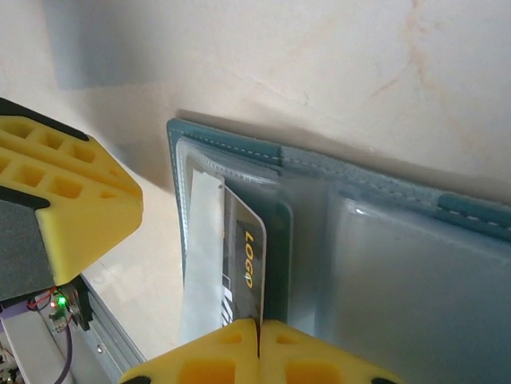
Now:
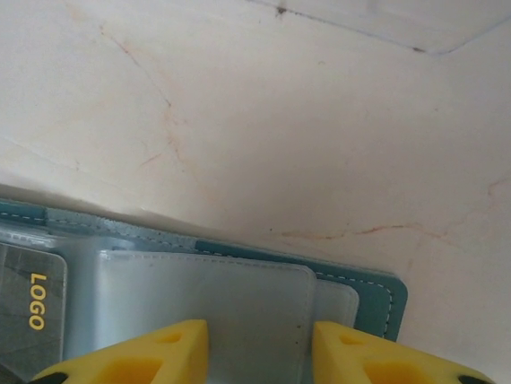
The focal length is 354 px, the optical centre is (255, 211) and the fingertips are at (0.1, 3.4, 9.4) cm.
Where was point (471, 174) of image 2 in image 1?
out of view
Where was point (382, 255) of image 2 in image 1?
out of view
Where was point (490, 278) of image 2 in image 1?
out of view
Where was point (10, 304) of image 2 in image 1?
[237, 252]
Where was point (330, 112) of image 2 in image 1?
out of view
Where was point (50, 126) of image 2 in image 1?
[283, 59]
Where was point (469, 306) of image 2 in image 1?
out of view
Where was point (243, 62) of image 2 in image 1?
out of view
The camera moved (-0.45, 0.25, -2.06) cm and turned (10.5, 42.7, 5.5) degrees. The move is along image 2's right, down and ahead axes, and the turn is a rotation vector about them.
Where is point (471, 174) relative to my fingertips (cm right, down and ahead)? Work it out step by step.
Same point in image 1: out of view, so can't triangulate
Estimated depth ≈ 8.8 cm
Right of the camera = (x - centre x) × depth / focal length = (471 - 255) × 8.8 / 354 = 5.4 cm
Down from the camera = (y - centre y) × depth / focal length = (174 - 211) × 8.8 / 354 = -0.9 cm
From the fingertips = (right, down, depth) - fingertips = (5.4, -0.9, 8.8) - (0.1, 3.4, 9.4) = (5.3, -4.3, -0.6) cm
Would the fingertips close on that exact spot? no
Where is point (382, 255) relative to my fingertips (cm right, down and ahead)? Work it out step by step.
Same point in image 1: out of view, so can't triangulate
Estimated depth ≈ 9.4 cm
Right of the camera = (x - centre x) × depth / focal length = (382 - 255) × 9.4 / 354 = 3.4 cm
Down from the camera = (y - centre y) × depth / focal length = (255 - 211) × 9.4 / 354 = 1.2 cm
From the fingertips = (right, down, depth) - fingertips = (3.4, 1.2, 9.4) - (0.1, 3.4, 9.4) = (3.3, -2.2, 0.0) cm
Would the fingertips close on that exact spot? no
